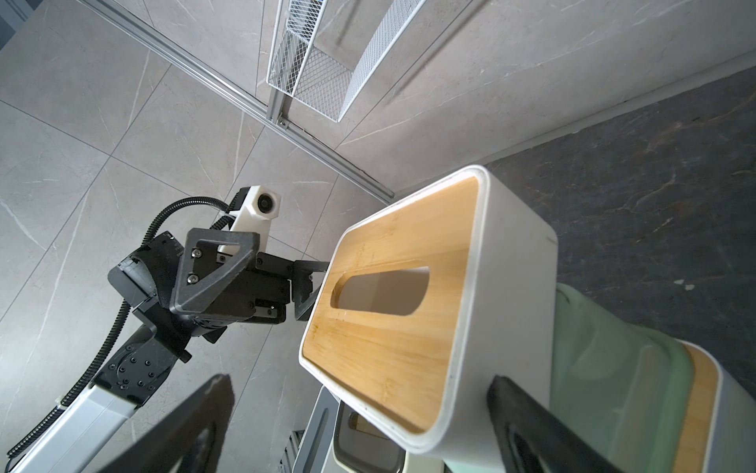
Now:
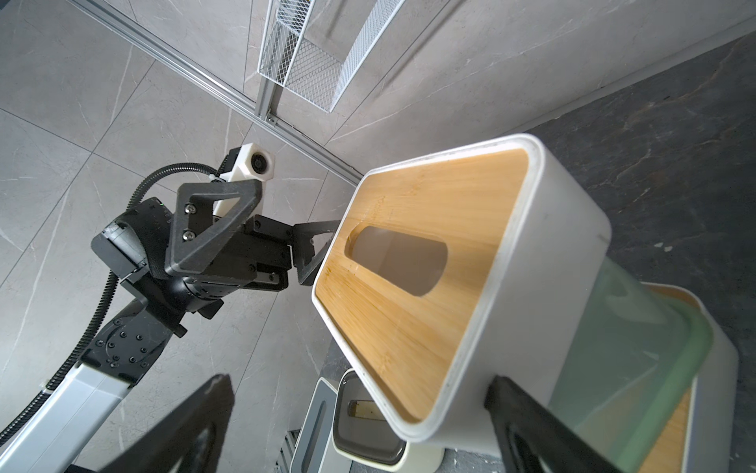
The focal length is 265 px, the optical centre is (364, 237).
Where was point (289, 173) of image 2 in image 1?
[299, 176]
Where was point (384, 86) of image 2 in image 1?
[394, 94]
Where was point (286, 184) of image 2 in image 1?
[296, 187]
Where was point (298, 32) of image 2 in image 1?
[307, 41]
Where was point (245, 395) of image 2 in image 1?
[251, 396]
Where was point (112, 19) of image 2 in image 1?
[131, 24]
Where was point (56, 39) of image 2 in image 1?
[78, 45]
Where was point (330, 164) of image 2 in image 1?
[341, 168]
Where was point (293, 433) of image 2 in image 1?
[297, 434]
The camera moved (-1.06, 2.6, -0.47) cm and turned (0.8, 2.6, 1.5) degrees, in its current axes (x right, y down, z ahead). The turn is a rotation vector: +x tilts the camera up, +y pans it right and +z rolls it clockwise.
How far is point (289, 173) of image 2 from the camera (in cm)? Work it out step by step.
In image 1: (299, 176)
Lens distortion: small
Without the rotation = (299, 176) rotated by (-0.8, -2.6, -1.5) degrees = (285, 181)
Parallax in y = 181 - 173 = 8 px, too small to triangulate
Estimated depth ~ 79.7 cm
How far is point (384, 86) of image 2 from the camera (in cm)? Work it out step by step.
In image 1: (394, 94)
Lens distortion: small, but non-square pixels can throw off triangulation
Estimated depth ~ 53.0 cm
